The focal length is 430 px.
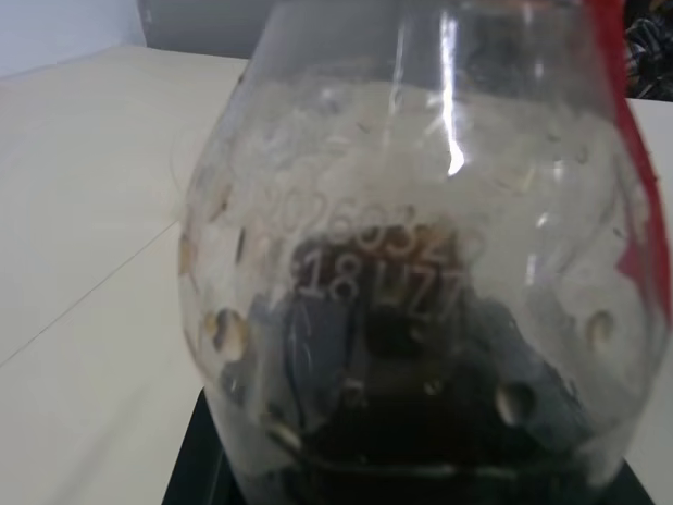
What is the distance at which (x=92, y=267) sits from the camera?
0.23 m

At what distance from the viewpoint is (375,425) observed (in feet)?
0.20

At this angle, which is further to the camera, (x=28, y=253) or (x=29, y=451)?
(x=28, y=253)

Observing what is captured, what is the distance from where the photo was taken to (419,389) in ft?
0.25

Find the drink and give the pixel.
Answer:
(422, 453)

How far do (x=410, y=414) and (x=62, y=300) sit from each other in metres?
0.21

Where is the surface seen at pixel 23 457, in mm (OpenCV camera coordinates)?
(-107, 71, 144)

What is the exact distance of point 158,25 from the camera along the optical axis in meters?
0.71

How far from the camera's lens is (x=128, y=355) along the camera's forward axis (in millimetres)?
183

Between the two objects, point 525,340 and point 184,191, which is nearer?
point 525,340

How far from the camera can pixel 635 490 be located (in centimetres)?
6.8

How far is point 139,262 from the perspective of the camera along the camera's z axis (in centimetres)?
23.5

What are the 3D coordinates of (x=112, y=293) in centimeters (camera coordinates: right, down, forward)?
(-11.3, 2.1, 21.5)

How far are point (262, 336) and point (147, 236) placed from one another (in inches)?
6.88

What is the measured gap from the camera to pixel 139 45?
2.387 ft

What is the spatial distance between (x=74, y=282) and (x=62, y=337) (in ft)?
0.13

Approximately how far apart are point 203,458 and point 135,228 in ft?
0.76

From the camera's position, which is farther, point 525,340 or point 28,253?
point 28,253
